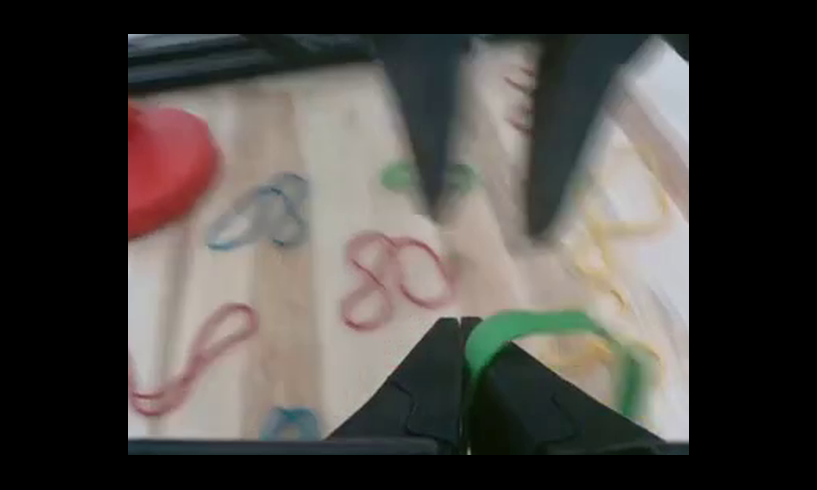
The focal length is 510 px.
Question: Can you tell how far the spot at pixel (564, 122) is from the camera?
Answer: 92 millimeters

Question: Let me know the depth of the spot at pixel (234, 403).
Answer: 290 millimeters

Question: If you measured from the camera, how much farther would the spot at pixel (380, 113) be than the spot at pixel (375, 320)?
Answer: 151 millimeters

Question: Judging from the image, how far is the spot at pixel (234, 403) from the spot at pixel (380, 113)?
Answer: 288 millimeters

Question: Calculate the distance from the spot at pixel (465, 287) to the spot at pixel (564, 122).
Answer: 246 millimeters

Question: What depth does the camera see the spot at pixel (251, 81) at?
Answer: 526 millimeters

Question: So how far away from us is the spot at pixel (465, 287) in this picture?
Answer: 333 millimeters

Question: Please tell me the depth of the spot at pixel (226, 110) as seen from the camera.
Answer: 494 millimeters

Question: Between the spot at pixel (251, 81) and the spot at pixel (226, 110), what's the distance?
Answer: 52 millimeters

